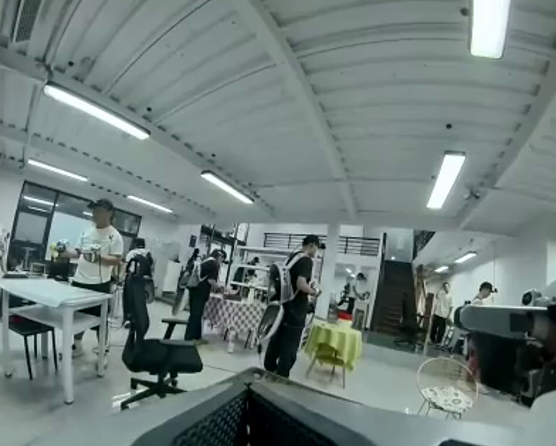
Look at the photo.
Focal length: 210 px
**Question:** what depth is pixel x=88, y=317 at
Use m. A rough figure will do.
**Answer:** 1.25

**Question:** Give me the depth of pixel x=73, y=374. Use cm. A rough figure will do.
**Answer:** 105

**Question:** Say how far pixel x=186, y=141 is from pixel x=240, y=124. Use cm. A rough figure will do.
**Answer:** 91

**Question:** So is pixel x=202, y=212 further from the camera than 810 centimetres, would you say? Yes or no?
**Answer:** no

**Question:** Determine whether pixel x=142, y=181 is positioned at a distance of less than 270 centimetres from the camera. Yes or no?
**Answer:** no

